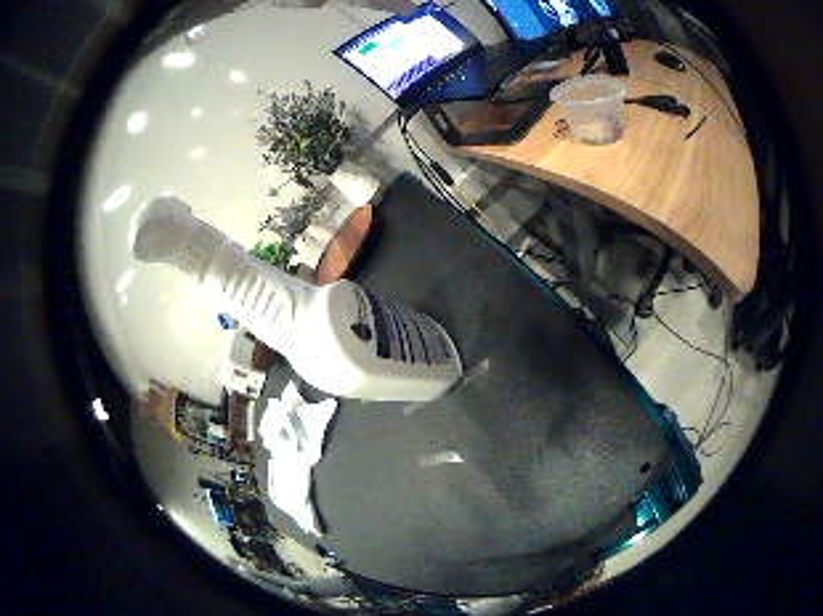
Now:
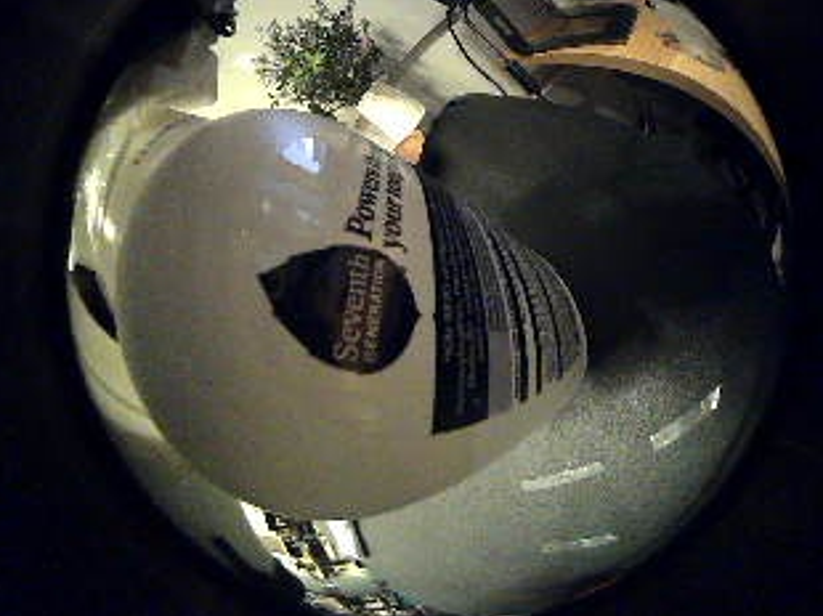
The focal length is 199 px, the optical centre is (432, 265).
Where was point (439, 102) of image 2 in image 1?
[392, 172]
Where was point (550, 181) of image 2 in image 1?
[429, 258]
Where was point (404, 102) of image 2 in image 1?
[363, 179]
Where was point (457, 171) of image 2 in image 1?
[391, 241]
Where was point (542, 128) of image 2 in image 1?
[436, 221]
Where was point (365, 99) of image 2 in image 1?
[336, 173]
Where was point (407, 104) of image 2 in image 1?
[365, 182]
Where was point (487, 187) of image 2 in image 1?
[402, 256]
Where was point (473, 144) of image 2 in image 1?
[402, 223]
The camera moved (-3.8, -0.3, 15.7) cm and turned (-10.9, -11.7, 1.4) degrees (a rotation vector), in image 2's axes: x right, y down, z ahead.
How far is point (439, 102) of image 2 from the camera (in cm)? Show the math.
Same point in image 1: (392, 172)
Lens distortion: too large to triangulate
Estimated depth ≈ 43.2 cm
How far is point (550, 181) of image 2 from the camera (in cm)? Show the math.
Same point in image 1: (429, 258)
Lens distortion: too large to triangulate
Estimated depth ≈ 13.8 cm
